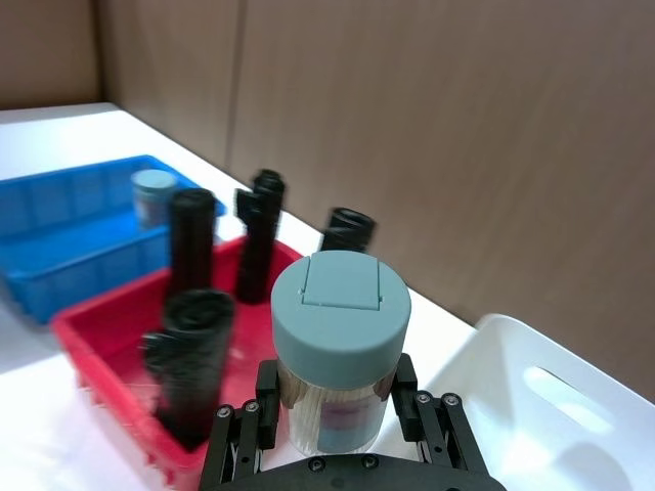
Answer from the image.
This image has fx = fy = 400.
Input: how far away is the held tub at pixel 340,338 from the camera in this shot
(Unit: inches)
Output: It's 4.7 inches away.
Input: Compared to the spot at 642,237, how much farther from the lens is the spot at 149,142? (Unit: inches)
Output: My estimate is 15.0 inches.
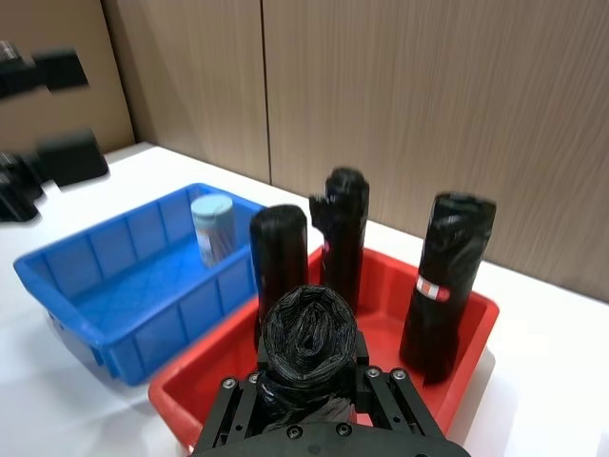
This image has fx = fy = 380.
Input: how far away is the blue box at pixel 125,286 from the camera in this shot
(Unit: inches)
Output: It's 17.4 inches away.
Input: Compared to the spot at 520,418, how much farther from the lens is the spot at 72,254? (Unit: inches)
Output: My estimate is 3.8 inches.
